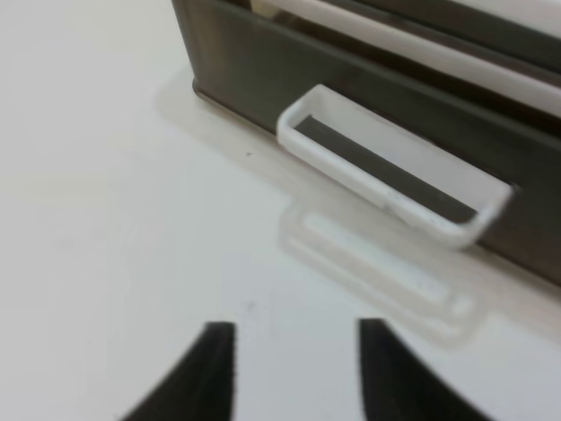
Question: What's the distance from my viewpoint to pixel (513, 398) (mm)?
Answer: 237mm

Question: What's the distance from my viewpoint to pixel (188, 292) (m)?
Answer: 0.267m

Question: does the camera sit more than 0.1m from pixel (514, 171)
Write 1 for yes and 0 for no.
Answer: 1

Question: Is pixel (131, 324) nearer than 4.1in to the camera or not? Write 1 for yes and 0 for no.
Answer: 0

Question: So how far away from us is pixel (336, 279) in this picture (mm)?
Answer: 275mm

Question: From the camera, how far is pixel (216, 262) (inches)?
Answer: 10.9in

